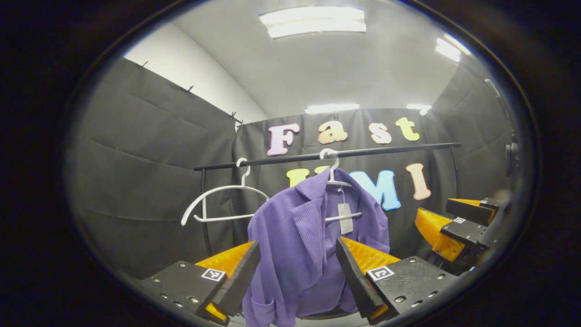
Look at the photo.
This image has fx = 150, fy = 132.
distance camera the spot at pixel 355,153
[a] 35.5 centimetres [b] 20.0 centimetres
a
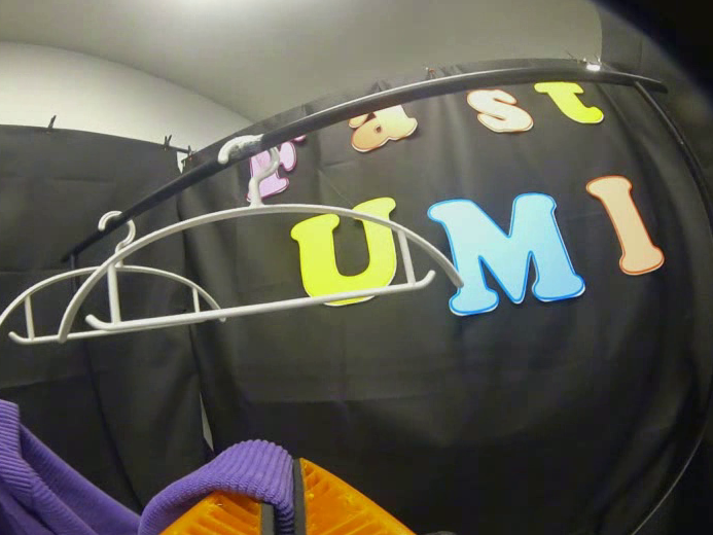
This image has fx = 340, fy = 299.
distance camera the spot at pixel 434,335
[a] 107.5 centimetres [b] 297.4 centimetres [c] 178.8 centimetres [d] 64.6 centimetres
d
